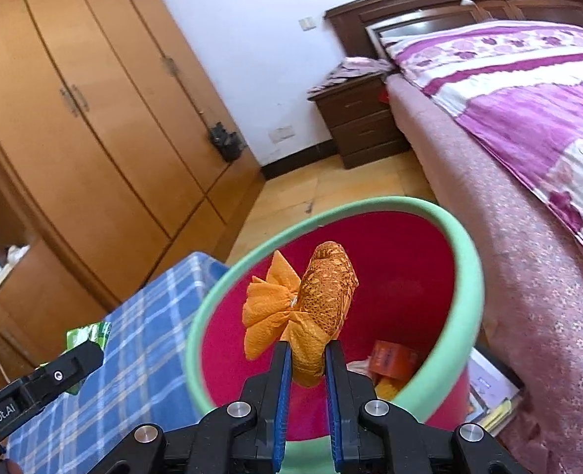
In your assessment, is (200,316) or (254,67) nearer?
(200,316)

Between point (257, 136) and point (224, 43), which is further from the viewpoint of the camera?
point (257, 136)

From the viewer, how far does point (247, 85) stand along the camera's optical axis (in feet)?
6.38

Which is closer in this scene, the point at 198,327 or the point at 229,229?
the point at 198,327

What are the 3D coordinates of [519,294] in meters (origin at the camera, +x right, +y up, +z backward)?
(0.281, -0.064, -0.297)

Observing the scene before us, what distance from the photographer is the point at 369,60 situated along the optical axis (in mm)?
1560

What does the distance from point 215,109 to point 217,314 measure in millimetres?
1895

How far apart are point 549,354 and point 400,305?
0.612 feet

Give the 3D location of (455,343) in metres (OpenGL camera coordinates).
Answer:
(0.083, -0.053, -0.133)

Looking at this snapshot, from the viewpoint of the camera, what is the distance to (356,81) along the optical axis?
1.52 m

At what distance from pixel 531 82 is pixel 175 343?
3.304 ft

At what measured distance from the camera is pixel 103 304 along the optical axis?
0.93 meters

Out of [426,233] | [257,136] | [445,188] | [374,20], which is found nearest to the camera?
[426,233]

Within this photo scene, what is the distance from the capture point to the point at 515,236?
0.34 metres

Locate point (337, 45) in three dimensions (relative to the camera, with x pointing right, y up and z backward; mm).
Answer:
(274, 1255, -1694)

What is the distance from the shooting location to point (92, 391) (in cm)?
31.7

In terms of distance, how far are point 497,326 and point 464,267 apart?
1.063 ft

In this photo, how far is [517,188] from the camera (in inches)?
14.93

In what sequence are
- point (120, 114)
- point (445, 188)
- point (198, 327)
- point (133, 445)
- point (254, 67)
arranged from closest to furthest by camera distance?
point (133, 445), point (198, 327), point (445, 188), point (120, 114), point (254, 67)

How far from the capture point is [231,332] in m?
0.29

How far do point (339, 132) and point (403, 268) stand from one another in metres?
1.57

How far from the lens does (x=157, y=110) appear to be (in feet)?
4.51

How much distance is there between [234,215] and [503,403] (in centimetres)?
168.6
